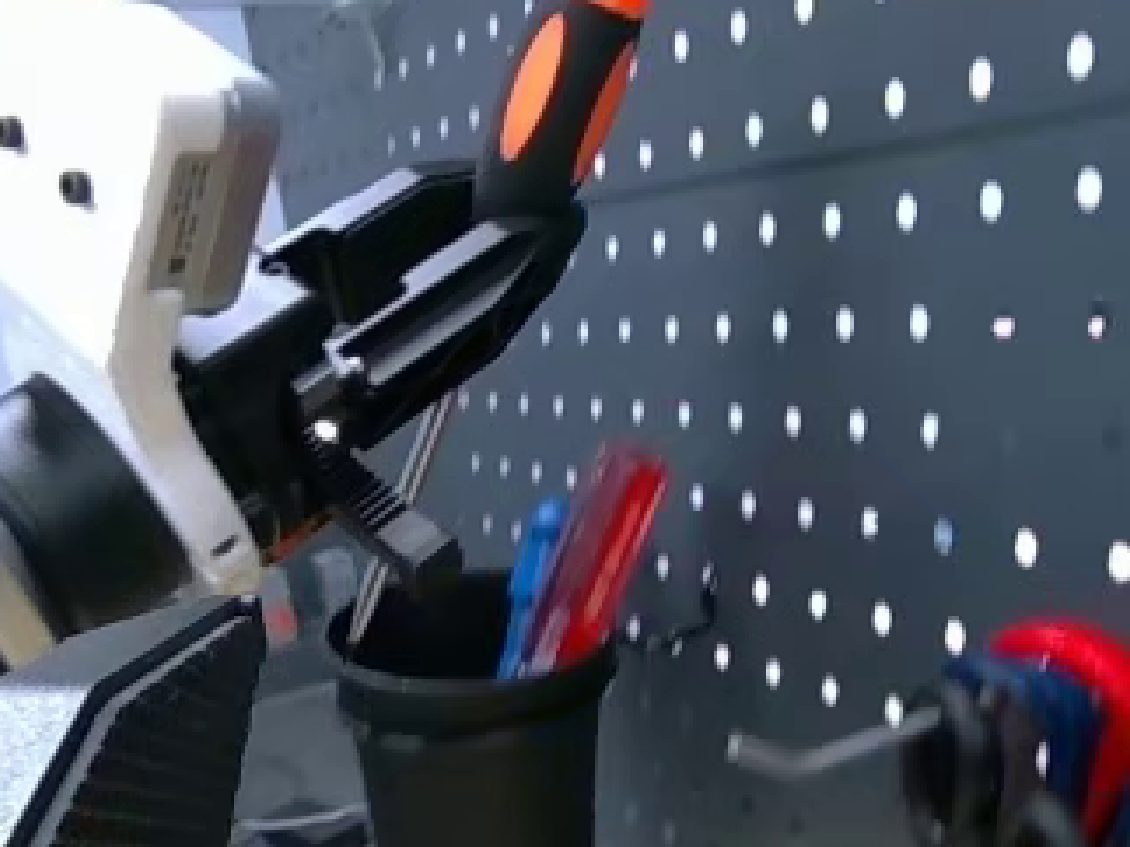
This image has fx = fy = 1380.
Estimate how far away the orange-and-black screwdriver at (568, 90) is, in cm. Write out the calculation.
True size: about 2.3 cm
Edge pixels: (509, 70), (618, 108)
Size in pixels = sqrt((618 - 509)^2 + (108 - 70)^2) = 115 px
Depth = focal length * true size / size in pixels = 1380 * 2.3 / 115 = 27.6 cm
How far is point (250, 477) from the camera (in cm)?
24.7
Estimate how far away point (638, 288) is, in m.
0.38
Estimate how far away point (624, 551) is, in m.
0.37
